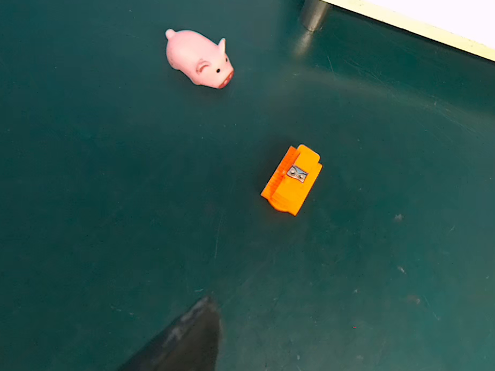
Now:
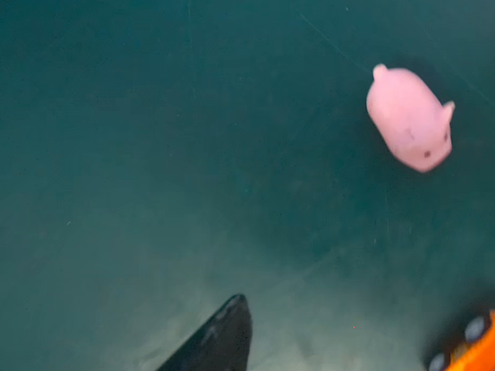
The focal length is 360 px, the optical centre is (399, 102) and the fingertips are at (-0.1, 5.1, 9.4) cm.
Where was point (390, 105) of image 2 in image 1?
[184, 49]
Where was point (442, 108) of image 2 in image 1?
[219, 46]
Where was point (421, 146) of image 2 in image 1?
[213, 67]
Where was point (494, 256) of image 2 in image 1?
[281, 125]
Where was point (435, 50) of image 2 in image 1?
[205, 24]
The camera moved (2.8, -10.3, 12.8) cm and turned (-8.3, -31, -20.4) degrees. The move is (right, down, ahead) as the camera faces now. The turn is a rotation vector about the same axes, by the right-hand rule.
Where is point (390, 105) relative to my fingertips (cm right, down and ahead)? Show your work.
In image 1: (184, 49)
Lens distortion: small
Corrected for the turn = (184, 49) rotated by (8.3, 31, 20.4) degrees = (430, -28)
Shift in y = -28 − 105 = -133 px
Pixels from centre = -28 − 102 = -130 px
Depth = (focal length × move down − pixels from centre × move ahead) / shift = (360 × (-10.3) − (-130) × 12.8) / (-133) = (-3708 − (-1664)) / (-133) = -2044 / (-133) = 15.4 cm
Right of the camera = (x − centre x) × depth / focal length = (390 − 399) × 15.4 / 360 = -0.4 cm
Down from the camera = (y − centre y) × depth / focal length = (105 − 102) × 15.4 / 360 = 0.1 cm
Offset = (right, down, depth) − fingertips = (-0.4, 0.1, 15.4) − (-0.1, 5.1, 9.4) = (-0.3, -5.0, 6.0) cm
Would the fingertips close on that exact spot? no
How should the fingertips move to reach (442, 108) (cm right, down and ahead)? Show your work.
In image 1: (219, 46)
Lens distortion: small
Corrected for the turn = (219, 46) rotated by (8.3, 31, 20.4) degrees = (458, -25)
Shift in y = -25 − 108 = -133 px
Pixels from centre = -25 − 102 = -127 px
Depth = (focal length × move down − pixels from centre × move ahead) / shift = (360 × (-10.3) − (-127) × 12.8) / (-133) = (-3708 − (-1625.6)) / (-133) = -2082.4 / (-133) = 15.7 cm
Right of the camera = (x − centre x) × depth / focal length = (442 − 399) × 15.7 / 360 = 1.9 cm
Down from the camera = (y − centre y) × depth / focal length = (108 − 102) × 15.7 / 360 = 0.3 cm
Offset = (right, down, depth) − fingertips = (1.9, 0.3, 15.7) − (-0.1, 5.1, 9.4) = (2.0, -4.8, 6.3) cm
Would the fingertips close on that exact spot? no
